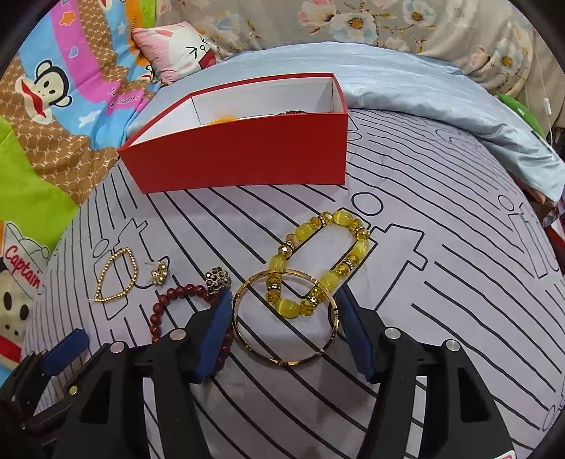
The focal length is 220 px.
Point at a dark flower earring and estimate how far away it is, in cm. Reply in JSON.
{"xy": [218, 281], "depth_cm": 12.7}
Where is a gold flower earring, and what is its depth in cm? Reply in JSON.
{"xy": [160, 275], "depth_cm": 14.0}
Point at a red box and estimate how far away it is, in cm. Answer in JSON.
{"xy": [240, 155], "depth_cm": 16.7}
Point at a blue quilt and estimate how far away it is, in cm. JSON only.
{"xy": [406, 81], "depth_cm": 32.9}
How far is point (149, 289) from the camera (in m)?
0.140
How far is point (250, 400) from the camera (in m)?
0.092
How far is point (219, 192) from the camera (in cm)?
19.3
